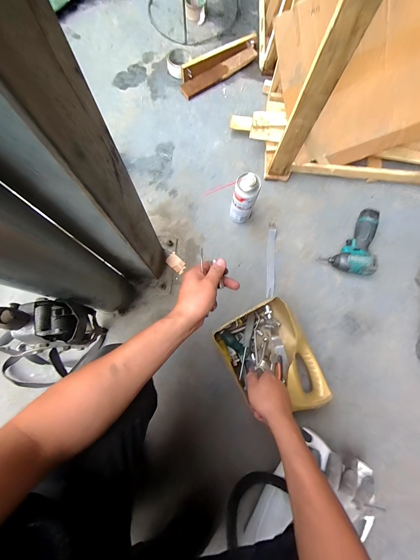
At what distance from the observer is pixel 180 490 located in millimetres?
582

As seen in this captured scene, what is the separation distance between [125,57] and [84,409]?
1160 mm

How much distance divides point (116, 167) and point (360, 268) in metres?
0.665

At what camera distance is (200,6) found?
926 millimetres

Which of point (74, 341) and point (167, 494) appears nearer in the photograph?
point (74, 341)

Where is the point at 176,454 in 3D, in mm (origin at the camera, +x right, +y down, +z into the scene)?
(-86, 443, 612)

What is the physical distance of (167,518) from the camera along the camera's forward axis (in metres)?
0.556

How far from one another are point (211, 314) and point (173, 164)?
0.512m

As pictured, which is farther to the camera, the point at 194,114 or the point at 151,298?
the point at 194,114

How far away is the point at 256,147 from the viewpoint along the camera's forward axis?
0.805 metres

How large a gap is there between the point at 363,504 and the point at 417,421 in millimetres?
282

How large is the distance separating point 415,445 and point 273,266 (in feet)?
1.916

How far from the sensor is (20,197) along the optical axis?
0.301m

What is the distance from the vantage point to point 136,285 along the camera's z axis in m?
0.677

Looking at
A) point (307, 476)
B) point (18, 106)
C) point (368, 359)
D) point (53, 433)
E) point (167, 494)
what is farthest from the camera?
point (368, 359)

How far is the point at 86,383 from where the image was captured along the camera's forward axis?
0.293 meters

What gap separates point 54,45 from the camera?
197 mm

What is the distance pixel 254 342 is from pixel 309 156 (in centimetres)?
59.0

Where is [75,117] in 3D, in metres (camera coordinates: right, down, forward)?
(-0.131, -0.158, 0.235)

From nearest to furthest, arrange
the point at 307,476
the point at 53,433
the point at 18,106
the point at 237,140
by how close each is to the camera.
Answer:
the point at 18,106 < the point at 53,433 < the point at 307,476 < the point at 237,140

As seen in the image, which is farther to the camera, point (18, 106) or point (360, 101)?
point (360, 101)

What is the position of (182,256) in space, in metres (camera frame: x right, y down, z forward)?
(-0.082, -0.070, 0.724)

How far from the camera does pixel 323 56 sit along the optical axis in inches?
17.97
